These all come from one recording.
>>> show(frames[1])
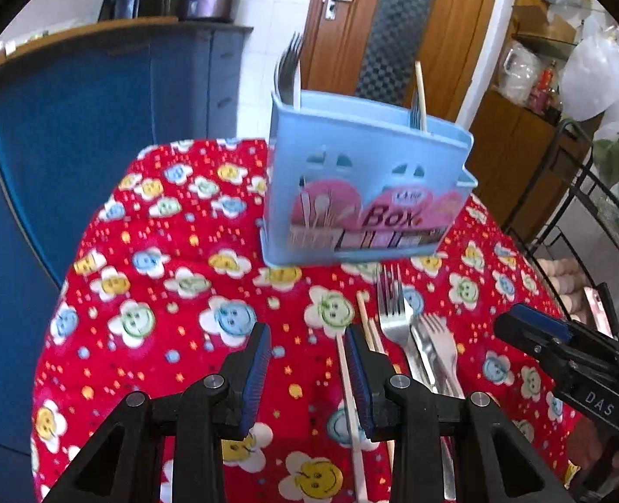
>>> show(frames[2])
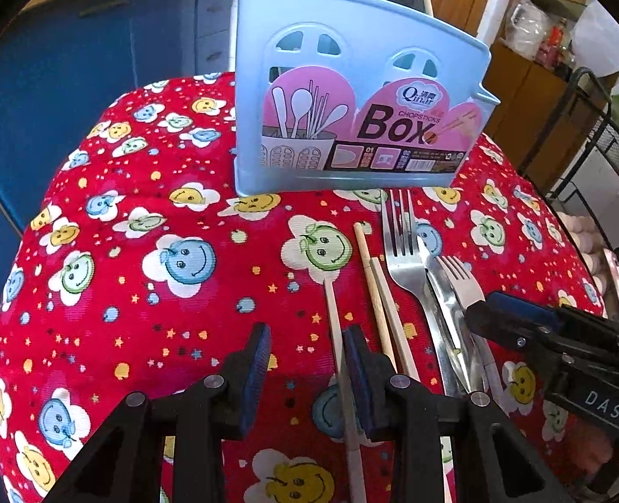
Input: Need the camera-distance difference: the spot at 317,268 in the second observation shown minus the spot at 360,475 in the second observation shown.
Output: Roughly 6.0 centimeters farther from the camera.
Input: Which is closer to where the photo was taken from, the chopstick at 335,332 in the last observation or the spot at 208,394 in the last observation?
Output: The spot at 208,394 in the last observation, it seems.
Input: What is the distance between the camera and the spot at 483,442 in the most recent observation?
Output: About 4.5 centimeters.
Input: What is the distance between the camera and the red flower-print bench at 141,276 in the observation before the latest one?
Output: Roughly 20.1 centimeters.
